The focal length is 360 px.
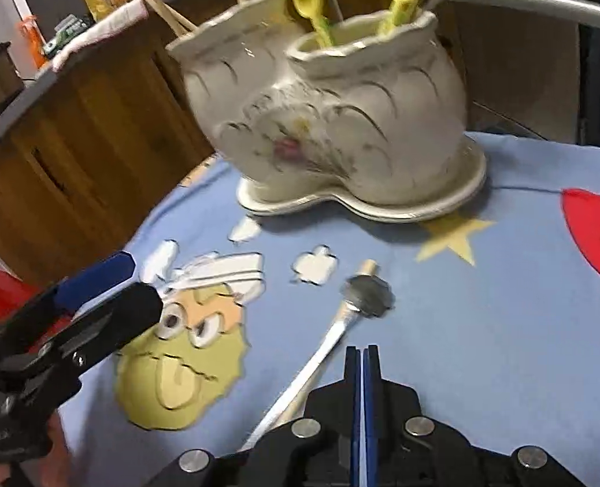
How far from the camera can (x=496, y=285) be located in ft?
0.519

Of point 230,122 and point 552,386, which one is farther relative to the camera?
point 230,122

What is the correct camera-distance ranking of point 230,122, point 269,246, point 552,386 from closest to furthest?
1. point 552,386
2. point 230,122
3. point 269,246

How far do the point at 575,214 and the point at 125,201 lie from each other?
0.971 m

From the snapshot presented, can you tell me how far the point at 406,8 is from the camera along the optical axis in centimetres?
16.1

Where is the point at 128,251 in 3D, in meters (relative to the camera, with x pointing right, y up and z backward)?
(-0.180, -0.005, -0.341)

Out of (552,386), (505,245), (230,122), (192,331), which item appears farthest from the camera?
(192,331)

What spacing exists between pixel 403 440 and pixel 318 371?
10.3cm

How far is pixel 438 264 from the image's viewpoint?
18.3cm

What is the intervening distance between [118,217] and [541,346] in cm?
100.1

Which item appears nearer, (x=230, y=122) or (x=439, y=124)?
(x=439, y=124)

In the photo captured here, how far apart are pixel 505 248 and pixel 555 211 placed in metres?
0.045

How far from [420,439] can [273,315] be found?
0.148 m

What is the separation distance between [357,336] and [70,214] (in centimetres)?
96.5

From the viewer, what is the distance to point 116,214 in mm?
899

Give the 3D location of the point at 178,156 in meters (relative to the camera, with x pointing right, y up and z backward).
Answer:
(-0.319, 0.226, -0.866)

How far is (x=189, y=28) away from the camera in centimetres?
20.6

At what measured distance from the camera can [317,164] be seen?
8.26 inches

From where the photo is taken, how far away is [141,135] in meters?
0.804

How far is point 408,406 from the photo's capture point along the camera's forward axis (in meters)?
0.081

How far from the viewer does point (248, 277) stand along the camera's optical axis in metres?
0.242

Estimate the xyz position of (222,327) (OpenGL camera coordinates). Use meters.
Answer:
(-0.051, -0.052, -0.219)

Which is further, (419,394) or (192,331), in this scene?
(192,331)
